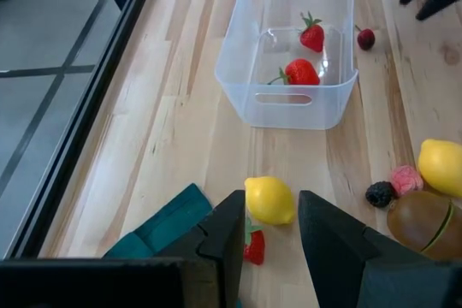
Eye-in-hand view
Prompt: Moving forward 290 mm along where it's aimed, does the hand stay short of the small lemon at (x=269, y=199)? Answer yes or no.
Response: no

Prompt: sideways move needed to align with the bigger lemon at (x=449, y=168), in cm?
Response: right by 16.3

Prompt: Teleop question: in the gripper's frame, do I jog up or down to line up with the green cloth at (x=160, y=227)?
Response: down

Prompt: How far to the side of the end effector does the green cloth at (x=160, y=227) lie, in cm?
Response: left by 10.9

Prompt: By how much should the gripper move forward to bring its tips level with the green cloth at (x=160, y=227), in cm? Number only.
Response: 15.6

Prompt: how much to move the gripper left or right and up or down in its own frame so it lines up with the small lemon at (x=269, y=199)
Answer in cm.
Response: right by 0.6 and down by 7.2

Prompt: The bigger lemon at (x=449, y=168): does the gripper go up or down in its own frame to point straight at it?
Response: down

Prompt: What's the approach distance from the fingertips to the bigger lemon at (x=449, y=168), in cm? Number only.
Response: 12.8

